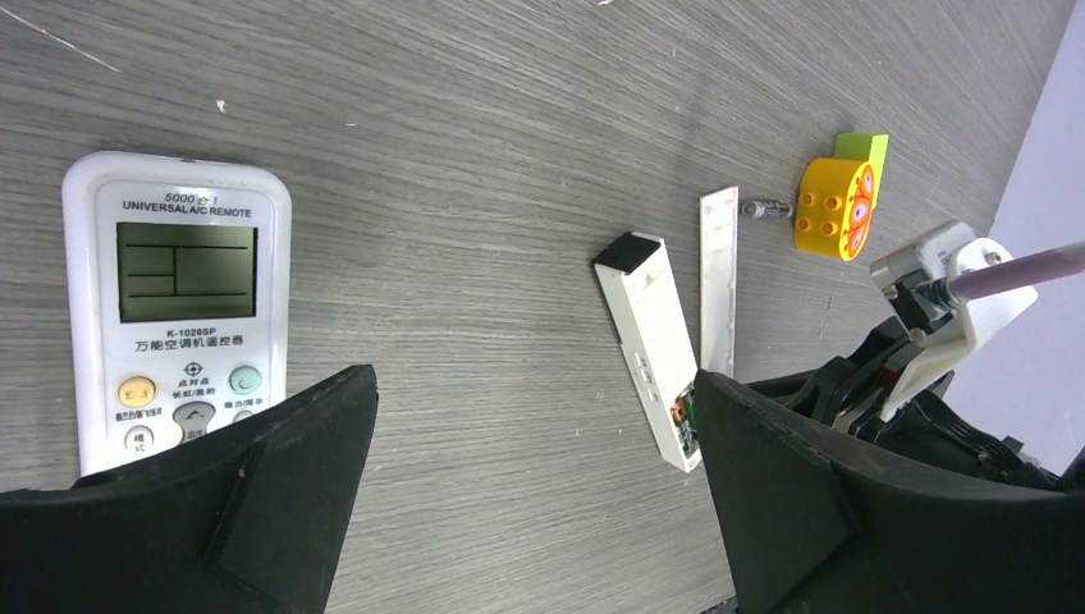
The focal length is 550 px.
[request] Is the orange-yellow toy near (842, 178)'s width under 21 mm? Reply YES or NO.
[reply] NO
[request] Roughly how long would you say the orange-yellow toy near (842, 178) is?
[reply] 84 mm
